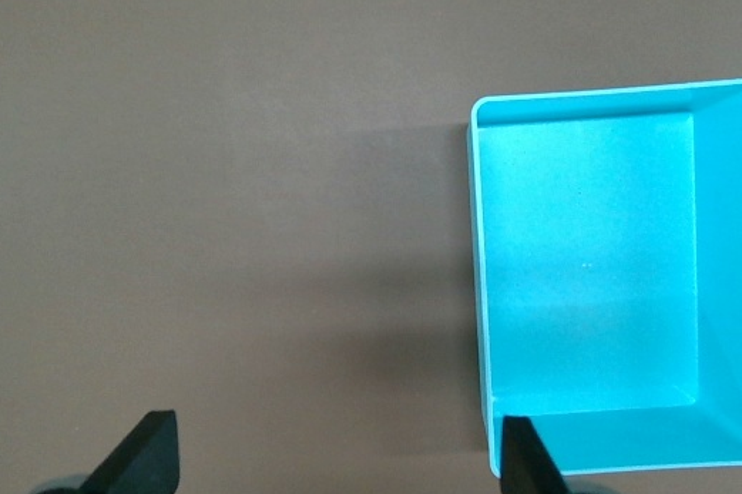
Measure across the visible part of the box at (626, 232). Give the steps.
True size ~ 31.7 cm
Opposite edges: (619, 89), (639, 471)
Size in the image = sqrt((639 - 619)**2 + (471 - 89)**2) = 383 px
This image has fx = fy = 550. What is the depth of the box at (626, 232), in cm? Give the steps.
Depth = focal length * true size / size in the image = 550 * 31.7 / 383 = 45.5 cm
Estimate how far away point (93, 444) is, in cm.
57.1
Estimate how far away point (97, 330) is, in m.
0.56
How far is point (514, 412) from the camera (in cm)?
55.8
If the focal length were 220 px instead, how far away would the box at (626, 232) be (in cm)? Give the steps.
Depth = focal length * true size / size in the image = 220 * 31.7 / 383 = 18.2 cm
